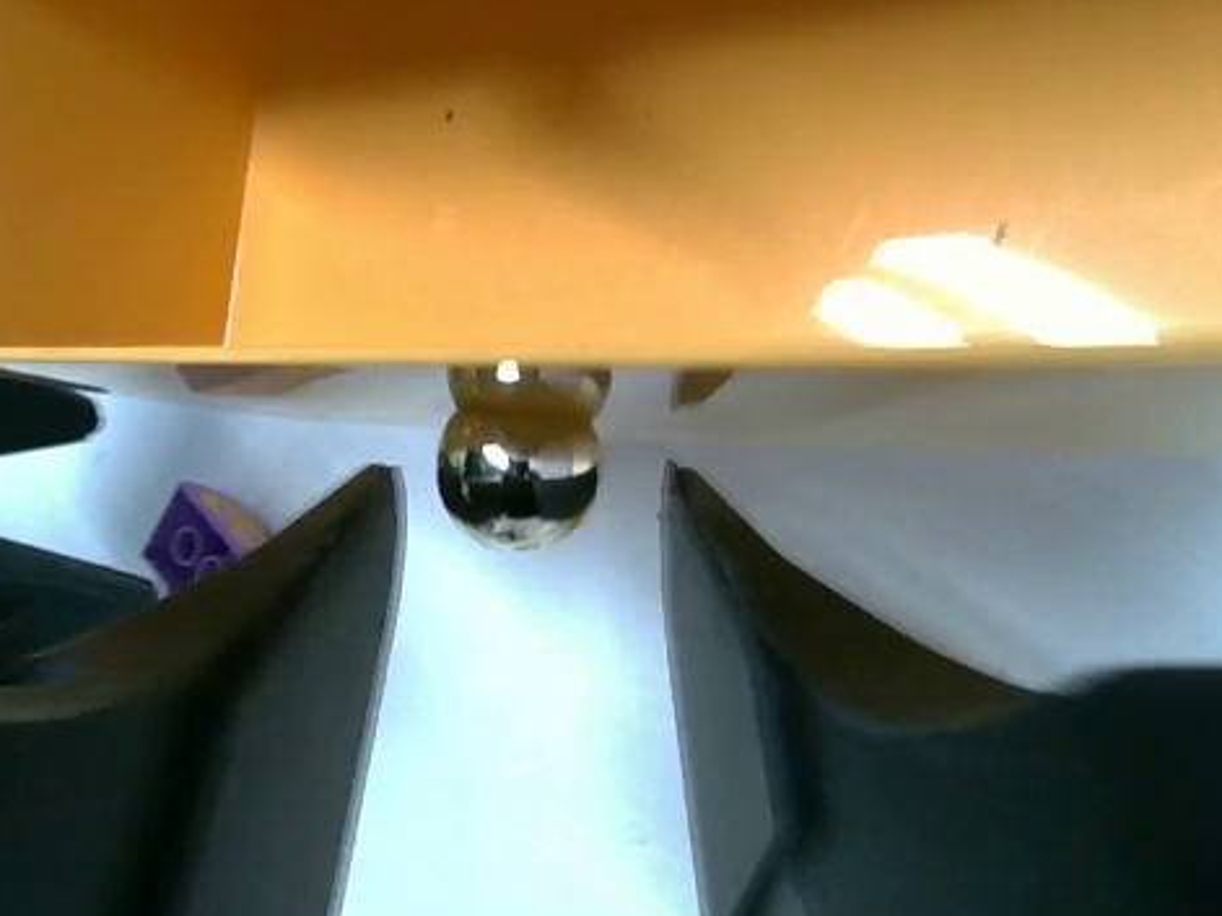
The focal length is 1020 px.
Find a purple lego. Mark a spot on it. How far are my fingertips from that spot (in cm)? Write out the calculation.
Where the fingertips would meet: pixel (531, 492), depth: about 14.9 cm
Purple lego: pixel (206, 530), depth: about 34.0 cm
Ahead = object depth - fingertip depth = 34.0 - 14.9 = 19.1 cm
Right of the fingertips: about -11.7 cm
Down from the fingertips: about 3.4 cm
Straight-line distance = sqrt(ahead^2 + right^2 + down^2) = sqrt(19.1^2 + (-11.7)^2 + 3.4^2) = 22.7 cm
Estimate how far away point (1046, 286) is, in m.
0.143
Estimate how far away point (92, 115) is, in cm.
19.6
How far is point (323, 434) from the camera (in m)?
0.344
